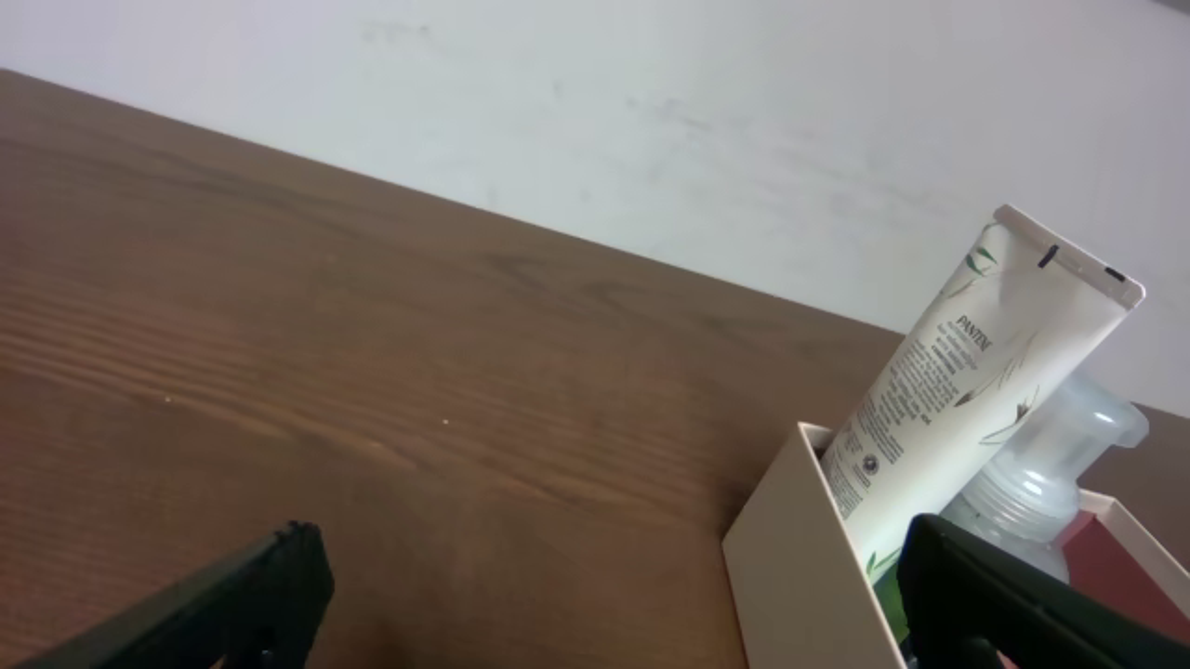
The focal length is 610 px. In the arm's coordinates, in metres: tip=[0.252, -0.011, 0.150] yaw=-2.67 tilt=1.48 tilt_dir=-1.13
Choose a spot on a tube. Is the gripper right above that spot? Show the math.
Tube: pixel (1031, 303)
Spot straight below the gripper: below the picture
Offset right in the picture ≈ 0.147 m
Offset up in the picture ≈ 0.117 m
Picture right, in the arm's axes = (cos(yaw), sin(yaw)) = (cos(-2.67), sin(-2.67)) = (-0.891, -0.454)
Picture up, in the arm's axes = (-sin(yaw), cos(yaw)) = (0.454, -0.891)
Move = offset right × picture right + offset up × picture up = 0.147 × (-0.891, -0.454) + 0.117 × (0.454, -0.891) = (-0.078, -0.171) m
Goal = tip + move = (0.252, -0.011) + (-0.078, -0.171) = (0.174, -0.182) m
Distance to move = √((-0.078)² + (-0.171)²) = 0.188 m
Lined up (within 0.02 m)? 0.188 ≥ 0.02, so no
